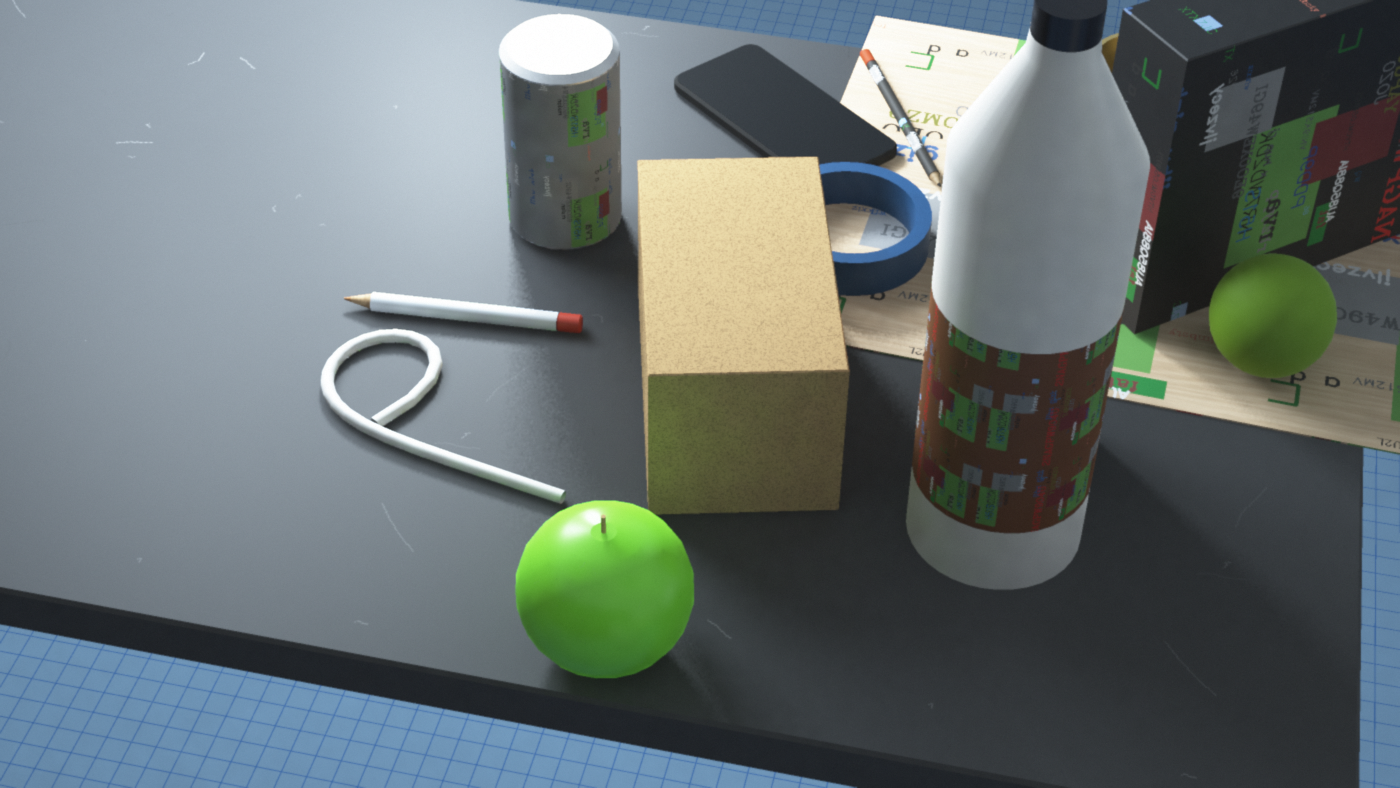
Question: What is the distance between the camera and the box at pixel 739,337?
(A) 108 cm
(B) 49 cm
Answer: (A)

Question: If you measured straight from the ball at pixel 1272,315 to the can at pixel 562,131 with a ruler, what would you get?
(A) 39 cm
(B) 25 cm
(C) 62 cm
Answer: (A)

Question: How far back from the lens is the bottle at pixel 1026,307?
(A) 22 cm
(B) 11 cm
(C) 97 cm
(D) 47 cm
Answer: (C)

